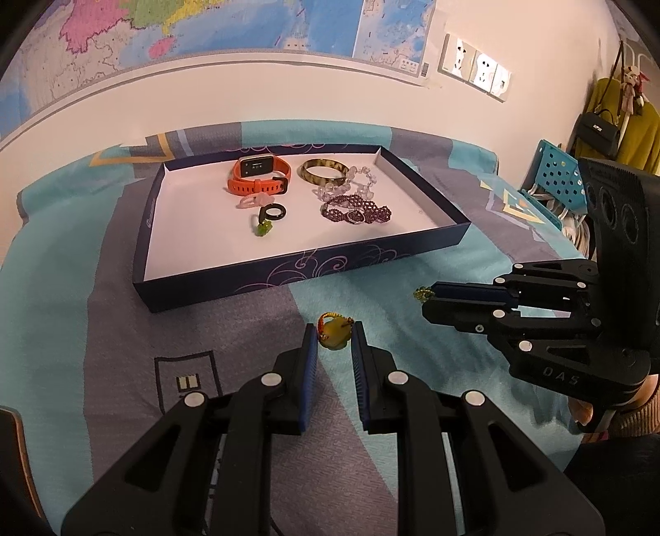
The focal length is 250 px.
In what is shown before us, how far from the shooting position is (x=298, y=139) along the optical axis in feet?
1.131

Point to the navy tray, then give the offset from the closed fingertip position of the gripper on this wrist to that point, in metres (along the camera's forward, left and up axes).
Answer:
[288, 272], offset (0.042, 0.030, 0.030)

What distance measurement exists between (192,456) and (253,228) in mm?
192

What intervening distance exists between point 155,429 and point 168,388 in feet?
0.268

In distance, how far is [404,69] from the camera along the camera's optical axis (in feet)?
1.065

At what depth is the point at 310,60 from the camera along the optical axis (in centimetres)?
27.6

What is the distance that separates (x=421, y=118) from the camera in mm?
412

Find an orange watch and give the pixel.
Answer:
[259,175]

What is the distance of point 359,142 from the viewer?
0.384 m

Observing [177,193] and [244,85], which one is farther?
[244,85]

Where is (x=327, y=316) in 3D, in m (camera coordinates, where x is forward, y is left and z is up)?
(0.129, 0.002, -0.026)

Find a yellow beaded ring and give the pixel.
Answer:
[335,328]

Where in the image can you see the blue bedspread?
[70, 288]

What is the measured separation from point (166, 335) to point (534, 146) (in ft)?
3.382

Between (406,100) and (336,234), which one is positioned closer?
(336,234)

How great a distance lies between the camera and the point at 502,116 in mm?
461

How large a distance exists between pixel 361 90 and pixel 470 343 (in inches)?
15.27

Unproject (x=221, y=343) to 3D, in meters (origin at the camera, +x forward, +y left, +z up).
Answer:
(0.142, 0.069, -0.048)

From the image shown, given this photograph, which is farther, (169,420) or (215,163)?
(215,163)

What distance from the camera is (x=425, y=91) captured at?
14.51 inches

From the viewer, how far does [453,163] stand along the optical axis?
49.0 centimetres
